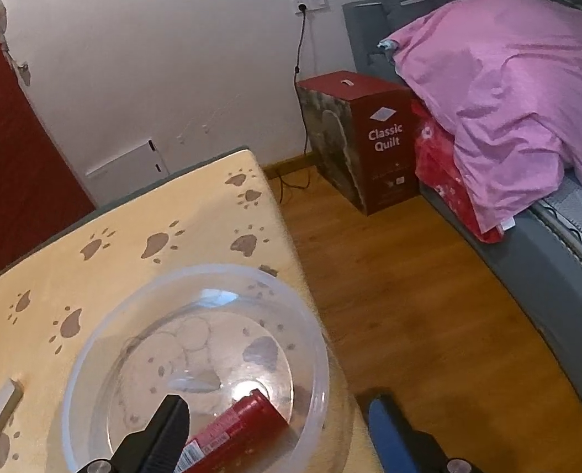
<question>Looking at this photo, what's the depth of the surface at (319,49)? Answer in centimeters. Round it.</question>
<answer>153 centimeters</answer>
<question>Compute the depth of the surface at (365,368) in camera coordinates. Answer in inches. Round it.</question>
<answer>36 inches</answer>
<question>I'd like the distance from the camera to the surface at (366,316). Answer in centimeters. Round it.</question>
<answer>106 centimeters</answer>
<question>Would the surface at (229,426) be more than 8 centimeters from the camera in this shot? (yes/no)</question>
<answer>yes</answer>
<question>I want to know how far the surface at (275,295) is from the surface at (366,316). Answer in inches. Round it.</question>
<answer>34 inches</answer>
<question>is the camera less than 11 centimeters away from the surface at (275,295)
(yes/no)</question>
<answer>no</answer>
